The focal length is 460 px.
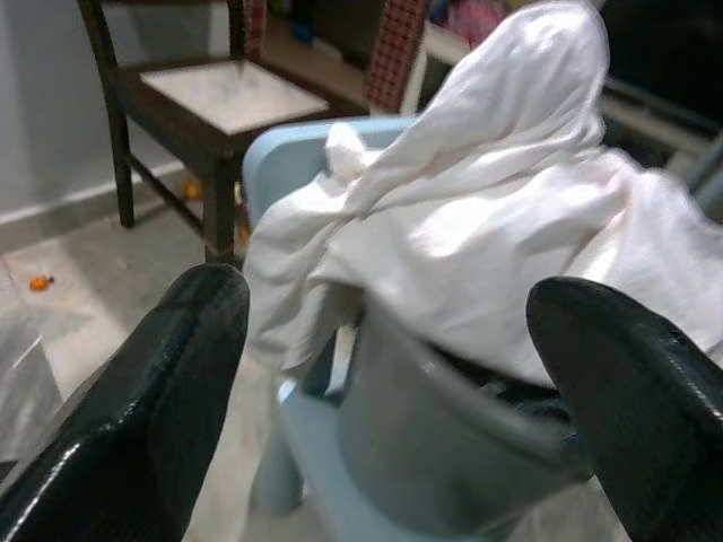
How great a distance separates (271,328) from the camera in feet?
1.480

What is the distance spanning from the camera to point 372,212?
1.133ft

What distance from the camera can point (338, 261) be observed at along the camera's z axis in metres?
0.355

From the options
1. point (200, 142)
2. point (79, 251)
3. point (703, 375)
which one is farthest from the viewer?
point (79, 251)

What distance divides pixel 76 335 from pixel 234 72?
646 mm

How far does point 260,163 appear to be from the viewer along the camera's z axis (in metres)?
0.401

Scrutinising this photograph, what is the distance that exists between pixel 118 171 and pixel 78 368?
0.454m

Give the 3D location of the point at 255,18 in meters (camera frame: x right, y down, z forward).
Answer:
(-0.280, -0.660, 1.188)

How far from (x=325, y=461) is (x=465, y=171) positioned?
410 mm

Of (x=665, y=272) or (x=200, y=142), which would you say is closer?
(x=665, y=272)

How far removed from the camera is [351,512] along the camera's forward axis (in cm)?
53.0

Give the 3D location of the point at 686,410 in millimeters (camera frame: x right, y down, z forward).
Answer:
(43, 18, 60)

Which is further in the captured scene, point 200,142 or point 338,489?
point 200,142

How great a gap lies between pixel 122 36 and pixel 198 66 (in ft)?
0.554

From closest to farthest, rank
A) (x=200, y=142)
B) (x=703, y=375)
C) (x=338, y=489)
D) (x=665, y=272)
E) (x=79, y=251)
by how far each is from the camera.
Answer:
(x=703, y=375), (x=665, y=272), (x=338, y=489), (x=200, y=142), (x=79, y=251)

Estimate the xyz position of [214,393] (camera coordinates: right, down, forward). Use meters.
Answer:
(-0.026, 0.021, 0.080)

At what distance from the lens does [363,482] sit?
0.537m

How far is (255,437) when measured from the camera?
2.859 feet

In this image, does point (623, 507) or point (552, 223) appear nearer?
point (623, 507)

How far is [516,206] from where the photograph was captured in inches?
11.69

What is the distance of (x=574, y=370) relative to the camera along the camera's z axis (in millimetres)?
88

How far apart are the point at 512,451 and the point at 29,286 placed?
105.0 cm

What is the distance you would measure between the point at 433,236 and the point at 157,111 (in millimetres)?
707
